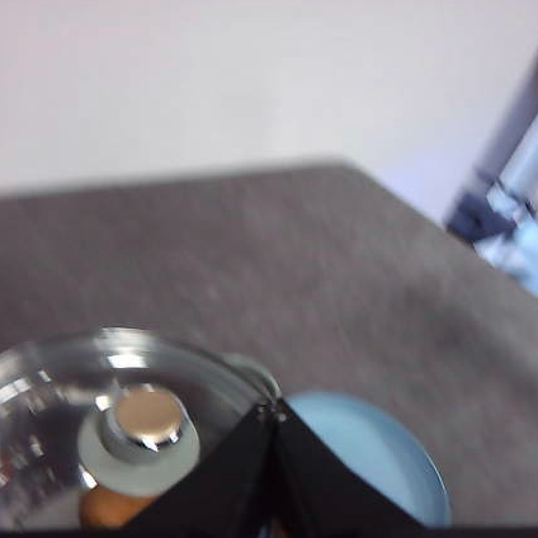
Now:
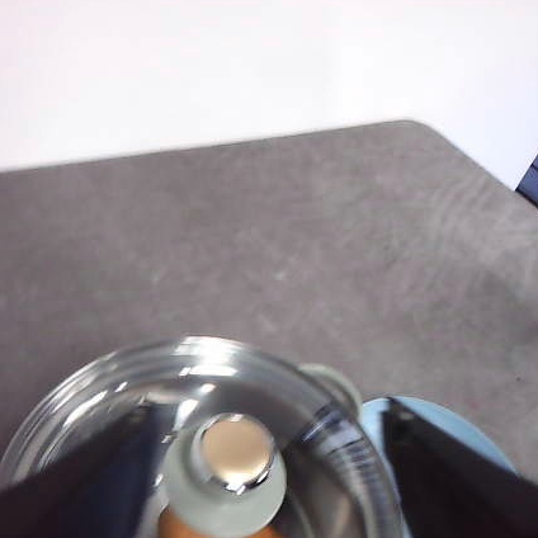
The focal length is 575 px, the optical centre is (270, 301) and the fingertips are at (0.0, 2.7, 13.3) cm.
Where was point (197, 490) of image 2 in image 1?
[114, 457]
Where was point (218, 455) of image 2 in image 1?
[132, 419]
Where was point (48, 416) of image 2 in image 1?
out of view
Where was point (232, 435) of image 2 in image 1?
[146, 403]
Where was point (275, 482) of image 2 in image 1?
[188, 447]
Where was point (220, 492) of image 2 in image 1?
[136, 455]
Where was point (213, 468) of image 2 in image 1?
[128, 431]
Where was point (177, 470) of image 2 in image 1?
[94, 439]
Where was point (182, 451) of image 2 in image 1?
[98, 421]
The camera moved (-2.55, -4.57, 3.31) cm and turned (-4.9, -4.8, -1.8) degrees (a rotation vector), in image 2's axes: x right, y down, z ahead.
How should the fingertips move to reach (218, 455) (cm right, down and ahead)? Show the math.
Match in image 1: (132, 419)
Lens distortion: small
Without the rotation = (132, 419) rotated by (4.9, 4.8, 1.8) degrees = (181, 364)
Disparity in y = 364 − 455 = -91 px
Pixels from centre = 364 − 301 = 63 px
Depth = (focal length × move down − pixels from centre × move ahead) / disparity = (575 × (-4.57) − 63 × 3.31) / (-91) = (-2627.75 − 208.53) / (-91) = -2836.28 / (-91) = 31.2 cm
Right of the camera = (x − centre x) × depth / focal length = (218 − 270) × 31.2 / 575 = -2.8 cm
Down from the camera = (y − centre y) × depth / focal length = (455 − 301) × 31.2 / 575 = 8.4 cm
Offset = (right, down, depth) − fingertips = (-2.8, 8.4, 31.2) − (0.0, 2.7, 13.3) = (-2.8, 5.7, 17.9) cm
Would the fingertips close on that exact spot? no
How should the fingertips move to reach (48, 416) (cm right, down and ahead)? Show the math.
Match in image 1: out of view, so can't triangulate
Estimated depth ≈ 35.7 cm
Right of the camera = (x − centre x) × depth / focal length = (48 − 270) × 35.7 / 575 = -13.8 cm
Down from the camera = (y − centre y) × depth / focal length = (416 − 301) × 35.7 / 575 = 7.1 cm
Offset = (right, down, depth) − fingertips = (-13.8, 7.1, 35.7) − (0.0, 2.7, 13.3) = (-13.8, 4.4, 22.4) cm
Would the fingertips close on that exact spot? no
